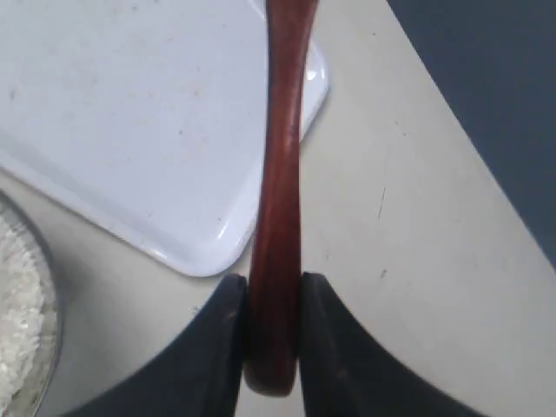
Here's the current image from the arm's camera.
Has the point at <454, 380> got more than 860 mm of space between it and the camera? nope
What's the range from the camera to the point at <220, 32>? 287 mm
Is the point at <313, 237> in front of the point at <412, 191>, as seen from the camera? yep
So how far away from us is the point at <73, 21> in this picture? 240 mm
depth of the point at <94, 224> 239 mm
